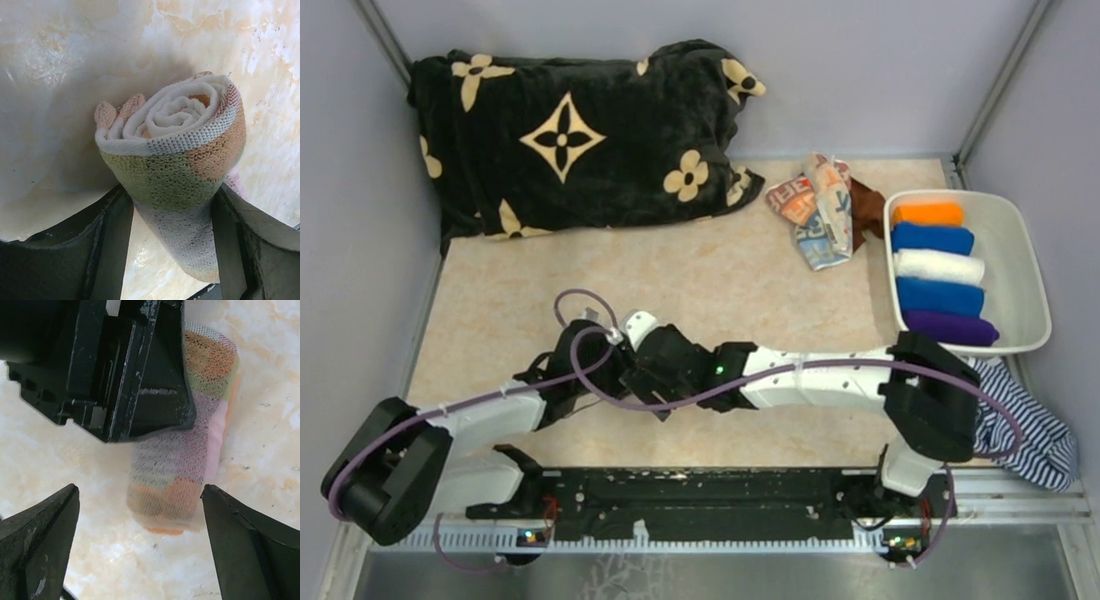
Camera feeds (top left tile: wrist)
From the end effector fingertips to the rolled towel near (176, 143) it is 5.7 centimetres.
